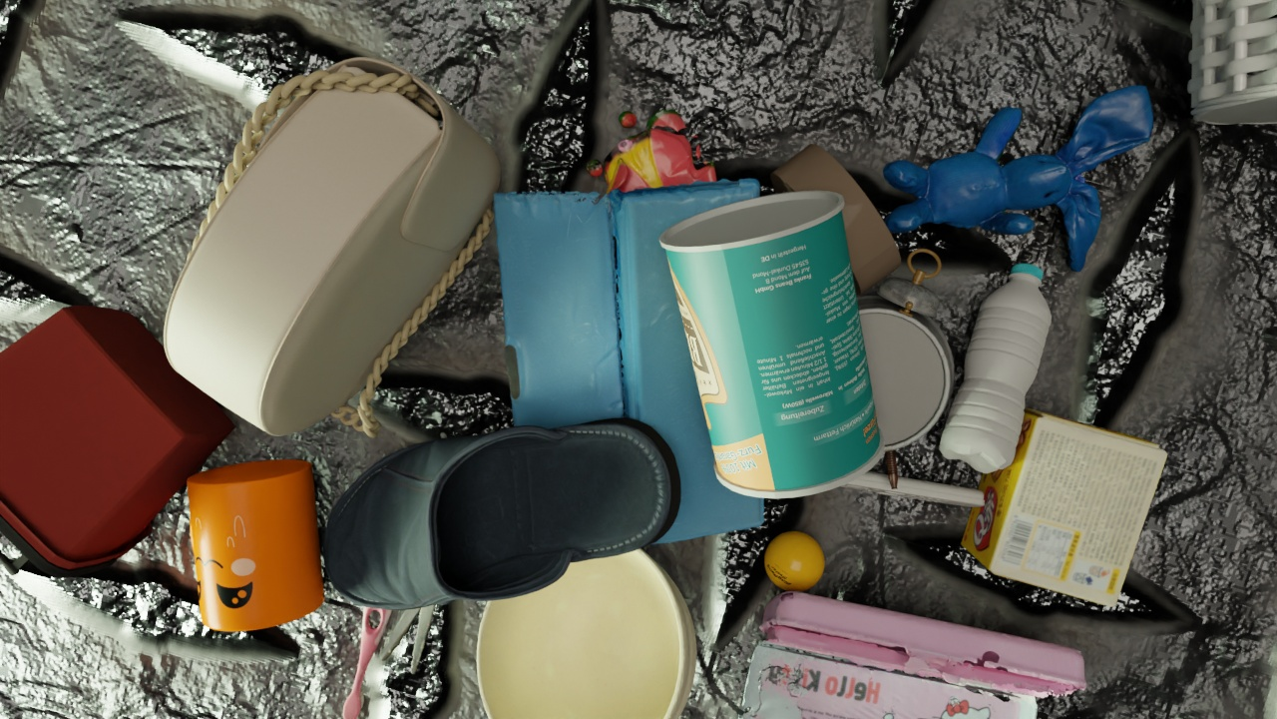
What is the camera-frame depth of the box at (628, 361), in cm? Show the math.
Edges: (660, 188), (662, 543)
Real span across the line of sight ≈ 22.6 cm
Span in the image = sqrt((662 - 660)^2 + (543 - 188)^2) = 355 px
Focal length ≈ 920 px
Depth = focal length * real span / span in the image = 920 * 22.6 / 355 = 58.6 cm
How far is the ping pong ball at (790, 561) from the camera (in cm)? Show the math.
Edges: (763, 561), (824, 561)
Real span across the line of sight ≈ 4.1 cm
Span in the image = 824 - 763 = 61 px
Depth = focal length * real span / span in the image = 920 * 4.1 / 61 = 61.8 cm
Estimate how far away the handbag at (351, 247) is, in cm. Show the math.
Edges: (421, 82), (235, 413)
Real span across the line of sight ≈ 21.8 cm
Span in the image = sqrt((421 - 235)^2 + (413 - 82)^2) = 380 px
Depth = focal length * real span / span in the image = 920 * 21.8 / 380 = 52.8 cm
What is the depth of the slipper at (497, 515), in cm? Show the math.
Edges: (321, 545), (673, 486)
Real span across the line of sight ≈ 22.2 cm
Span in the image = sqrt((673 - 321)^2 + (545 - 486)^2) = 357 px
Depth = focal length * real span / span in the image = 920 * 22.2 / 357 = 57.2 cm
